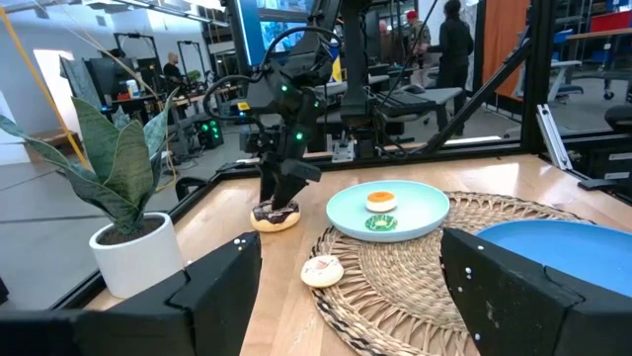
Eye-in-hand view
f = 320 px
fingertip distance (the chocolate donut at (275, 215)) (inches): 16
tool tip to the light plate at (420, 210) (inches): 16
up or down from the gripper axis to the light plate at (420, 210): down
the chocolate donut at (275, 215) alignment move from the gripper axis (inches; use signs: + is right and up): -3, -7
